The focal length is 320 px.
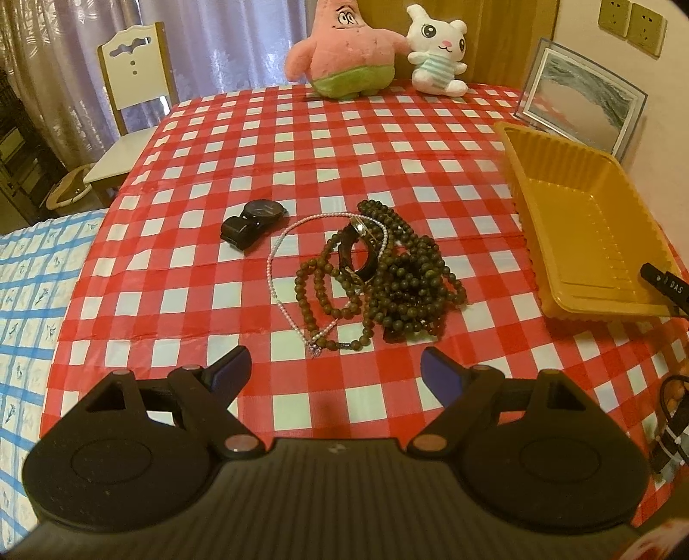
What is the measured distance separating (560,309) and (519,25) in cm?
65.2

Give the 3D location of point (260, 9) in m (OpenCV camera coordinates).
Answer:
(-0.324, -1.128, 1.007)

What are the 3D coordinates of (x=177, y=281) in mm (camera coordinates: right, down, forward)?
(-155, 9, 287)

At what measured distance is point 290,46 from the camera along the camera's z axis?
45.83 inches

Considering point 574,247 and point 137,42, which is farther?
point 137,42

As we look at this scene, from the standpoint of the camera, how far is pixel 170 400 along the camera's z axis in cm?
8.1

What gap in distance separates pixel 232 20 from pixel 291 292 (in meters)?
1.41

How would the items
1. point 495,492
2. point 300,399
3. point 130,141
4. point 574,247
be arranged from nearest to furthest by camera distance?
point 495,492, point 300,399, point 574,247, point 130,141

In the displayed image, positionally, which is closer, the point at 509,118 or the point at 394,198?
the point at 394,198

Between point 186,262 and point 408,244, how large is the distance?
0.22 metres

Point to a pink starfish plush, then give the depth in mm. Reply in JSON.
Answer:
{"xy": [344, 48], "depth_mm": 424}

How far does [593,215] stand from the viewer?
0.33 metres

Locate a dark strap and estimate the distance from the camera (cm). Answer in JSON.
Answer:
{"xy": [357, 250], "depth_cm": 30.7}

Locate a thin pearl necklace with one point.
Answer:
(275, 254)

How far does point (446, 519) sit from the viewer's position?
0.04 m

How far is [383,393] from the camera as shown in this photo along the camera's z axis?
0.733 ft

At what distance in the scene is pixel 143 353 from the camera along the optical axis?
0.24 meters

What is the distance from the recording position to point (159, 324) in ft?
0.85

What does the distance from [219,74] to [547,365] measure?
1.59 meters

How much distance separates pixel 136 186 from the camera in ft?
1.25

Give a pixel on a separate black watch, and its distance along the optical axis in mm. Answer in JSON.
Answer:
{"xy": [251, 218], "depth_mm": 311}
